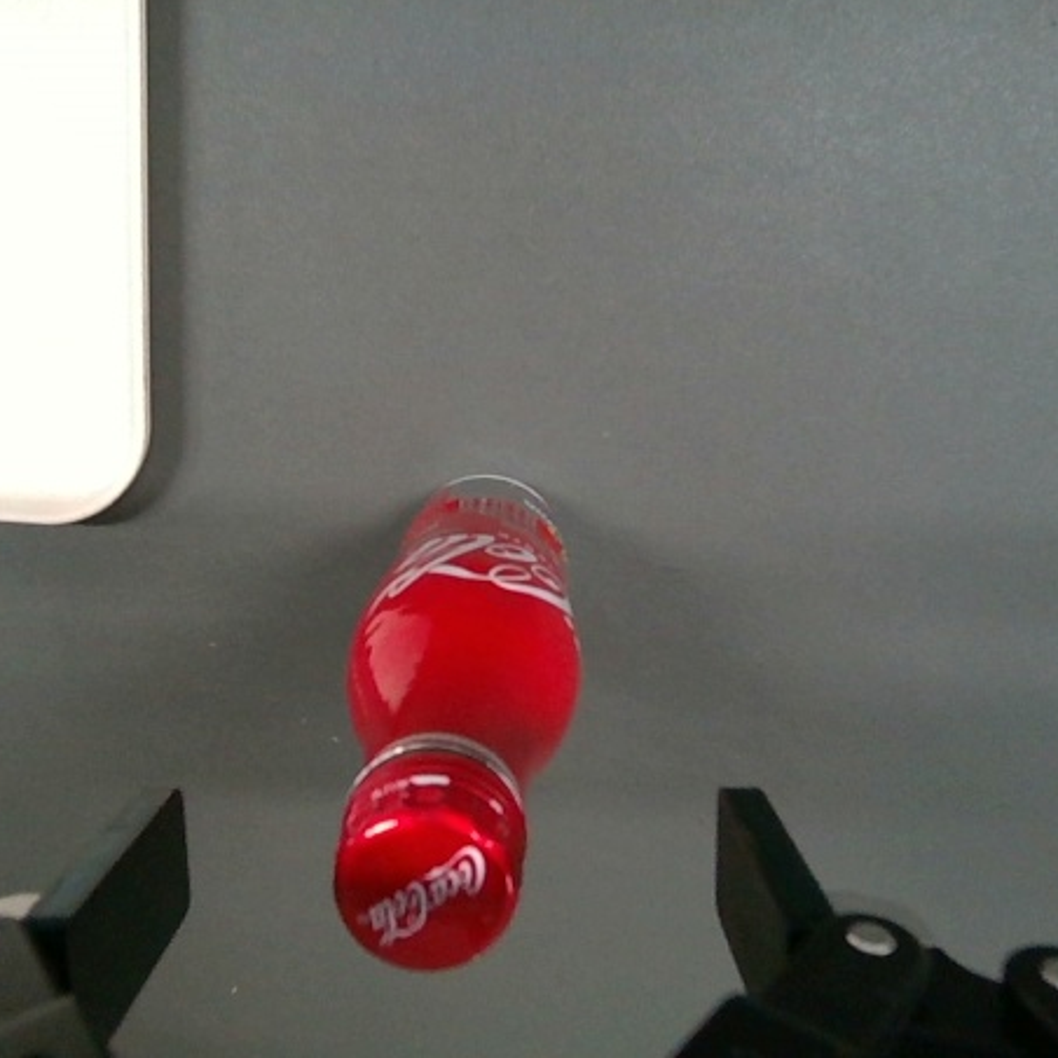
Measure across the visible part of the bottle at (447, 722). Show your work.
Actual size ≈ 4.3 cm
Edges: (353, 716), (565, 730)
Size in the image = √((565 - 353)² + (730 - 716)²) = 212 px
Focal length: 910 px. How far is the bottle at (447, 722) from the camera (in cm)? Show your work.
Distance = focal length · actual size / size in the image = 910 · 4.3 / 212 = 18.5 cm
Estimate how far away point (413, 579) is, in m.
0.197
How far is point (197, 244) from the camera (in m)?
0.289
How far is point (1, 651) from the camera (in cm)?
31.7
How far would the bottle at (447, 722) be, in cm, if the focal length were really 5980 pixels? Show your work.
Distance = focal length · actual size / size in the image = 5980 · 4.3 / 212 = 121.3 cm
